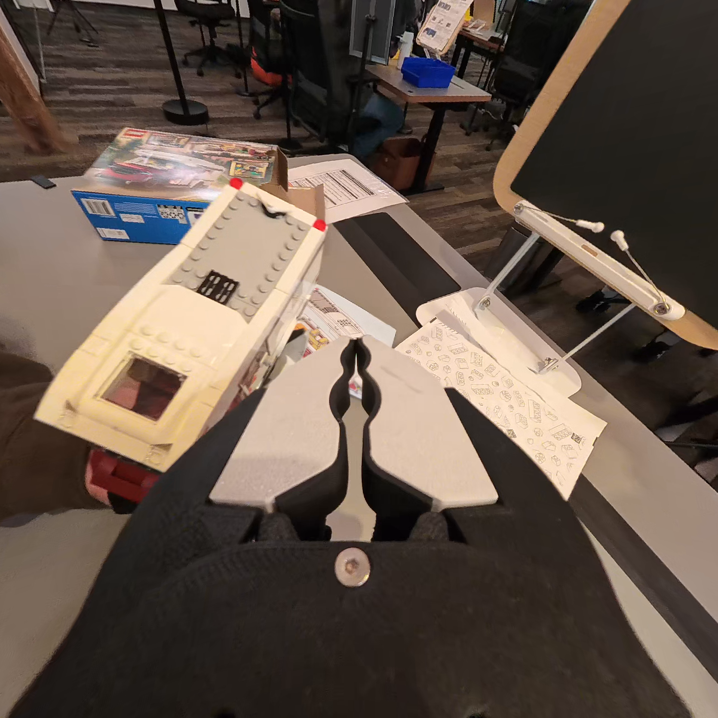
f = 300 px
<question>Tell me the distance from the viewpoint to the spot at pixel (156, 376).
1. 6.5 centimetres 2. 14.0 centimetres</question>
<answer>2.</answer>
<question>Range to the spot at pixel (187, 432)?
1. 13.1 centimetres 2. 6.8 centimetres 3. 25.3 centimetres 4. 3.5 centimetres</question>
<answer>1.</answer>
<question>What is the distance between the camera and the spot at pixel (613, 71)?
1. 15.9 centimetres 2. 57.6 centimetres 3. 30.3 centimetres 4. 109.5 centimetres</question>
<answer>3.</answer>
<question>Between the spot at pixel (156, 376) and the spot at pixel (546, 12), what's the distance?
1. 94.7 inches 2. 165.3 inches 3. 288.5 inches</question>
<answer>2.</answer>
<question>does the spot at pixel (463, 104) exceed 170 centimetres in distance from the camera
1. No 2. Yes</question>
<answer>2.</answer>
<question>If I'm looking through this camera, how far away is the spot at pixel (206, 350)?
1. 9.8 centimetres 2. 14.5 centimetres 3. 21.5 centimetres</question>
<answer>2.</answer>
